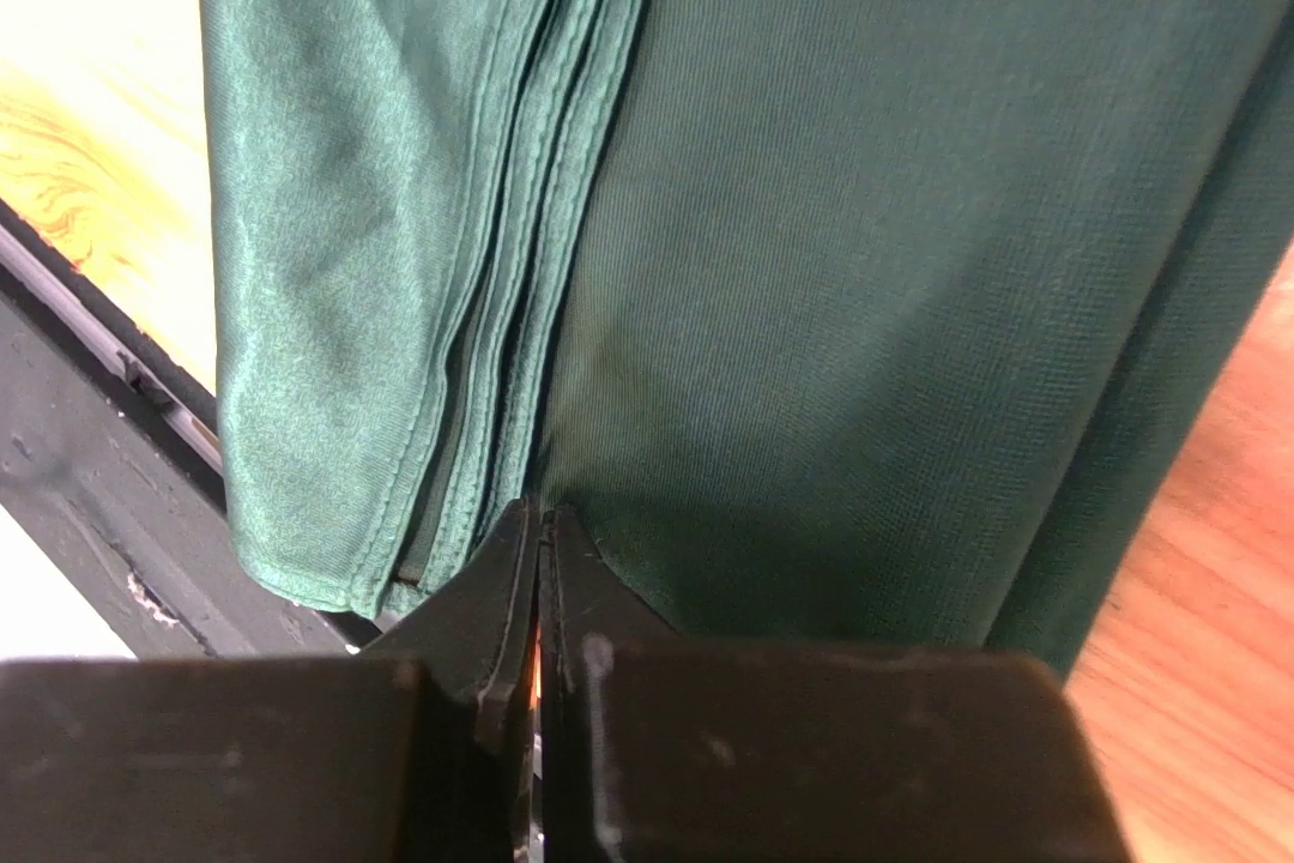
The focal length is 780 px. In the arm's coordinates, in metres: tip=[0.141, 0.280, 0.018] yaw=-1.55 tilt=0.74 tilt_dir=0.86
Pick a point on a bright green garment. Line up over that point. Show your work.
Bright green garment: pixel (769, 277)
Where the gripper would land: (543, 512)
Error right in the image ~ 0.040 m
Error up in the image ~ 0.051 m
Image right, in the arm's axes = (cos(yaw), sin(yaw)) = (cos(-1.55), sin(-1.55)) = (0.021, -1.000)
Image up, in the arm's axes = (-sin(yaw), cos(yaw)) = (1.000, 0.021)
Move = error right * image right + error up * image up = 0.040 * (0.021, -1.000) + 0.051 * (1.000, 0.021) = (0.052, -0.039) m
Goal = tip + move = (0.141, 0.280) + (0.052, -0.039) = (0.193, 0.241) m
Distance to move = sqrt(0.052**2 + (-0.039)**2) = 0.065 m
Already lined up (within 0.02 m)? 0.065 >= 0.02, so no
